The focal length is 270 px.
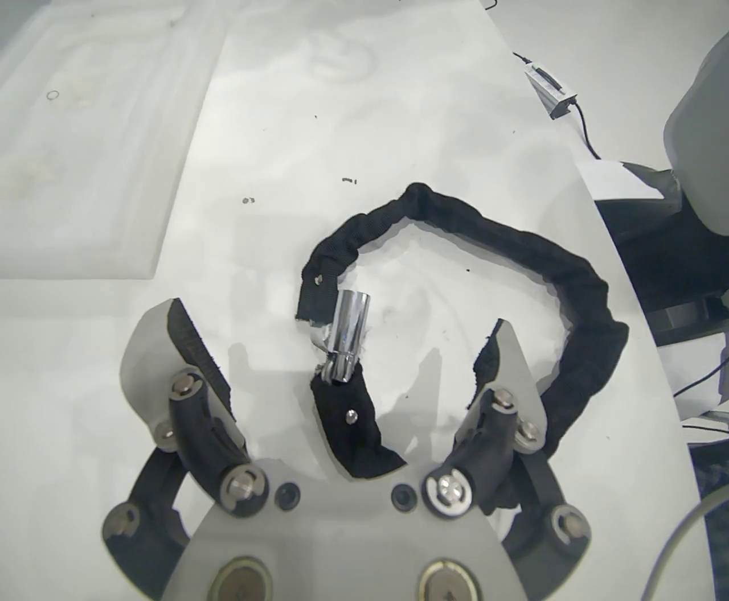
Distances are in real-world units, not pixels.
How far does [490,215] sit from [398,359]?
13.9 cm

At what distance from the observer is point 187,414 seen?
2.81 inches

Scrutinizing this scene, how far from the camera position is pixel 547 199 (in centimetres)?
22.1

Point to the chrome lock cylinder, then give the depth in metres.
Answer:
(348, 332), 0.146 metres

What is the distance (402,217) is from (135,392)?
0.179 m

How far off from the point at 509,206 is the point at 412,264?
0.102 metres

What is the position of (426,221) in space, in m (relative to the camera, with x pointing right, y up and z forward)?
(0.058, 0.062, 0.202)

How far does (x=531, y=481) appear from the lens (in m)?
0.069

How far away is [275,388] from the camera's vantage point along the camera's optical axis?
16.7 cm

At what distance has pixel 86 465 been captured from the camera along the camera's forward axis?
145mm

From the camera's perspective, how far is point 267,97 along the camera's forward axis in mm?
246

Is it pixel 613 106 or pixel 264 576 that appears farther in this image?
pixel 613 106

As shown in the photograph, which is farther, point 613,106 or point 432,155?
point 613,106

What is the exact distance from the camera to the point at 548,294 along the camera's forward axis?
19.4cm

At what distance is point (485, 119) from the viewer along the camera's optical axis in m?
0.248

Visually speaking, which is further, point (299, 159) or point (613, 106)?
point (613, 106)

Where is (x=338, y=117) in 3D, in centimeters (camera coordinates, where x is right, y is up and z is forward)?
(-1.0, 17.0, 24.2)

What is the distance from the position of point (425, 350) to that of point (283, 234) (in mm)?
130
